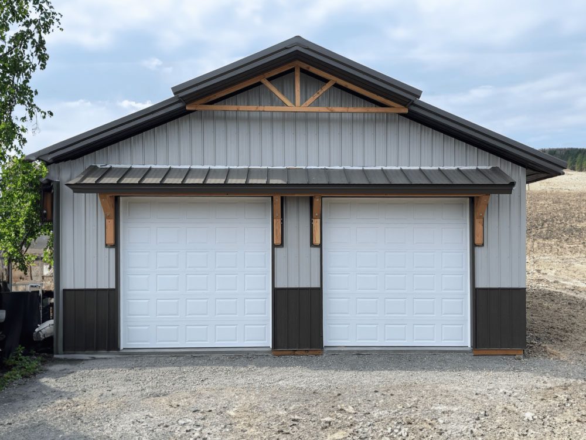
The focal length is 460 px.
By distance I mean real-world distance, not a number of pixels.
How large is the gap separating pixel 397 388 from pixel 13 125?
6493 millimetres

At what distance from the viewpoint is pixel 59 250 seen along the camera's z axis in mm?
6961

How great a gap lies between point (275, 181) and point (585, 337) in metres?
6.17

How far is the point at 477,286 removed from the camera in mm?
7133

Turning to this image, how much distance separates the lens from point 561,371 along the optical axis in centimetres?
627

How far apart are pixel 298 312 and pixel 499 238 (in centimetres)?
332

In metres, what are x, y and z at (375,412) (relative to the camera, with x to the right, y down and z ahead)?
(0.85, 1.99, 4.78)

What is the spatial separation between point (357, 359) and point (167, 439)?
130 inches

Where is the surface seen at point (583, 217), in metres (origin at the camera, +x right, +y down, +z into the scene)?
(16.99, -0.12, 27.06)

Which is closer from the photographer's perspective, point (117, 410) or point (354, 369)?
point (117, 410)

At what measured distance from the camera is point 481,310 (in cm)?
711

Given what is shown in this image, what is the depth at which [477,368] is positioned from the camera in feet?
21.1

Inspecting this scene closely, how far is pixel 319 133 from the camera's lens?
7246 mm

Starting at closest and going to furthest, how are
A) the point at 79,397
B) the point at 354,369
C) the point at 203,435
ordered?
1. the point at 203,435
2. the point at 79,397
3. the point at 354,369

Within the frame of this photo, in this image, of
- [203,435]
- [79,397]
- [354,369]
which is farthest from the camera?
[354,369]

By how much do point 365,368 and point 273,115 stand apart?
3.98m

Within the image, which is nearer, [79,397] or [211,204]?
[79,397]

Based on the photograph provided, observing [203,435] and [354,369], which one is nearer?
[203,435]

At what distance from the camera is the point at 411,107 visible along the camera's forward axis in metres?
7.02

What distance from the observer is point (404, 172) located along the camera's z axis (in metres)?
7.07

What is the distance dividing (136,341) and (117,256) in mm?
1338

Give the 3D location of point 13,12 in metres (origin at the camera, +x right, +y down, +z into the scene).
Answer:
(-4.29, -3.19, 7.11)

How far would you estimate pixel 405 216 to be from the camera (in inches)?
287
